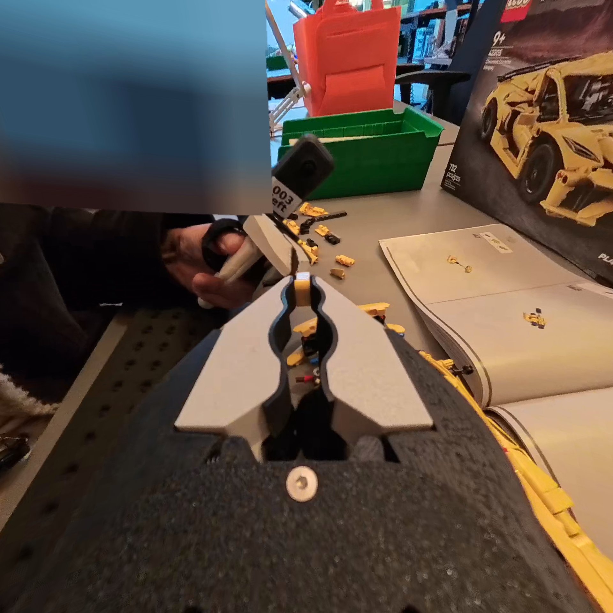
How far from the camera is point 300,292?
0.134 meters

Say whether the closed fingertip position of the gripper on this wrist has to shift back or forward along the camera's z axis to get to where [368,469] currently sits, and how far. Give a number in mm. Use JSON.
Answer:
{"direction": "back", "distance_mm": 100}

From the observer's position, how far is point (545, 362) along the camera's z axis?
201mm

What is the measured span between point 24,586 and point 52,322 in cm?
18.9

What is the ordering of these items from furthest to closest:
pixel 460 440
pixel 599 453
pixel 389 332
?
pixel 599 453 > pixel 389 332 > pixel 460 440

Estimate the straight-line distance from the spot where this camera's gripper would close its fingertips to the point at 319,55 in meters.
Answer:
0.961

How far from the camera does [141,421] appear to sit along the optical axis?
6.5cm

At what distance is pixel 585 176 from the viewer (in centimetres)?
28.9

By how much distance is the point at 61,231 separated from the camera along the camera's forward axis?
0.936 feet

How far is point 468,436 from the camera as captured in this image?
0.061 m

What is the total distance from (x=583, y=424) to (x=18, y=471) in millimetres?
419

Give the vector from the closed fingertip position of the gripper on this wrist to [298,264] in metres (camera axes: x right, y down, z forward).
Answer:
(-0.005, -0.012, 0.013)

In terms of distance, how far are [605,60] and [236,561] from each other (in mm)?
473

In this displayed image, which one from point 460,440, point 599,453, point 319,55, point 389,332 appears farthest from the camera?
point 319,55

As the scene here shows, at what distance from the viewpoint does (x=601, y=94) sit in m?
0.264

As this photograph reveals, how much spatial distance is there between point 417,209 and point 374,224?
0.090 metres

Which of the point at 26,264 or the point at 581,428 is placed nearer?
the point at 581,428

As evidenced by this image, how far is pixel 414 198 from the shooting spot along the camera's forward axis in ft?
1.579

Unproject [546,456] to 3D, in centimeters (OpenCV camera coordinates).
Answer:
(14.7, 9.2, 15.7)

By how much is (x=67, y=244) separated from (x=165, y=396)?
0.327m

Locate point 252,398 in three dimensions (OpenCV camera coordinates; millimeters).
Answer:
(-15, 25, 70)

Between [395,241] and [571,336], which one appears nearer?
[571,336]

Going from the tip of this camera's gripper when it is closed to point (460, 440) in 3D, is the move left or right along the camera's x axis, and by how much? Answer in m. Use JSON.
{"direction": "right", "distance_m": 0.037}

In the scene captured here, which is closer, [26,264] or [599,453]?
[599,453]

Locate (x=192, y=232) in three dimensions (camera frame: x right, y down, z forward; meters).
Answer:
(-0.111, -0.072, 0.252)

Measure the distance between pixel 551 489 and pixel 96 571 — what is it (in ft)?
0.635

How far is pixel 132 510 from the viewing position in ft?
0.152
